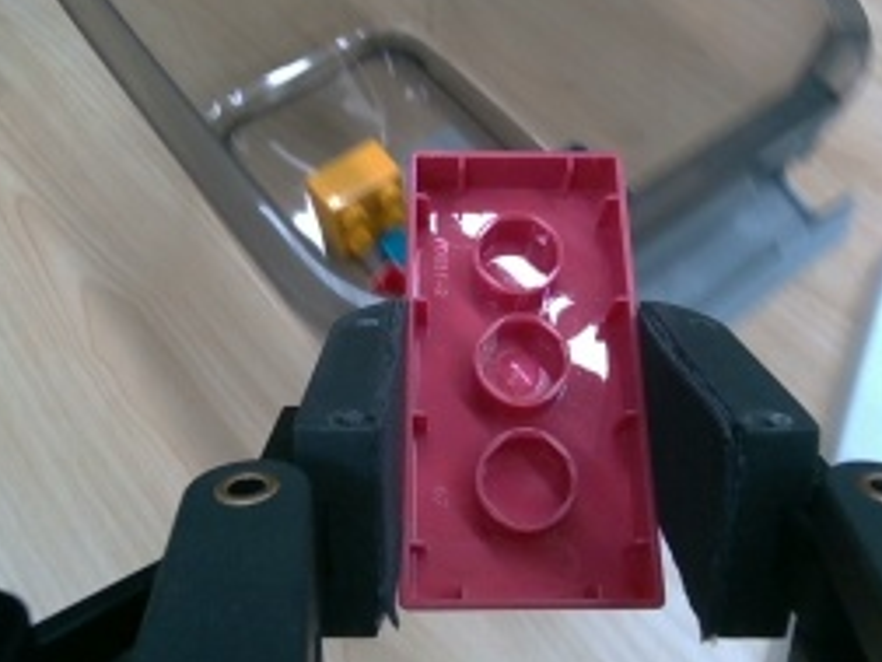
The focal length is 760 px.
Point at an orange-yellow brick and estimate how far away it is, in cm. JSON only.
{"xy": [355, 194], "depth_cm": 28.1}
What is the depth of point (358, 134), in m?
0.339
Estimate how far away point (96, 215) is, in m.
0.320
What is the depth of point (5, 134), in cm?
34.3
